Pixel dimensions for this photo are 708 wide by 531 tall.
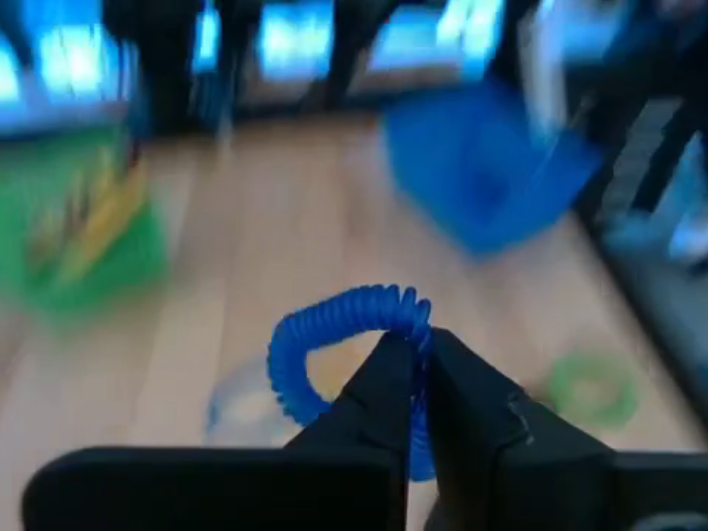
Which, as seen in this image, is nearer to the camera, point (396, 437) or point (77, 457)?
point (77, 457)

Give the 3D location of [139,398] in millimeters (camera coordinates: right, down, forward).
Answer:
(-137, 86, 308)

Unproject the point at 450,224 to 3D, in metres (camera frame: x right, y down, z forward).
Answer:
(0.075, -0.031, 0.366)

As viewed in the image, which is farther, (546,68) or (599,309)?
(546,68)

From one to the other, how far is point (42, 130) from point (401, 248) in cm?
44.4

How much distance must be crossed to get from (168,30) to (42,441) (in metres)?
0.361

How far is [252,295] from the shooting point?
14.31 inches

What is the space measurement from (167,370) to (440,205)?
0.746ft

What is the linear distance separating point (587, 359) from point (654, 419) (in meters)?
0.050

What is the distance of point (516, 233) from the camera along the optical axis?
374 millimetres

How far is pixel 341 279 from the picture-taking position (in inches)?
14.52

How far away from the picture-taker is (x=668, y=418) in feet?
0.902

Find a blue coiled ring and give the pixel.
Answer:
(335,332)

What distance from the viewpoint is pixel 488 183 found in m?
0.440

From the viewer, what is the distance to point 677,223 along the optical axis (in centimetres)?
138.1

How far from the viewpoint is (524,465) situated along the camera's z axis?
0.170 feet

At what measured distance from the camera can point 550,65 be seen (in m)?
0.461

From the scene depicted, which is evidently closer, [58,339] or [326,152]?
[58,339]
